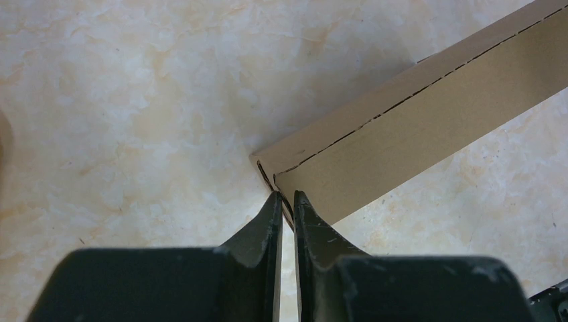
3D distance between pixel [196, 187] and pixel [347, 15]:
11.7 inches.
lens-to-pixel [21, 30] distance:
12.8 inches.
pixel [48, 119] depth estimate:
13.0 inches.
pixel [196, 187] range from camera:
14.0 inches.
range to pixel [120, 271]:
1.2 inches.
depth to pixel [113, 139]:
13.4 inches.
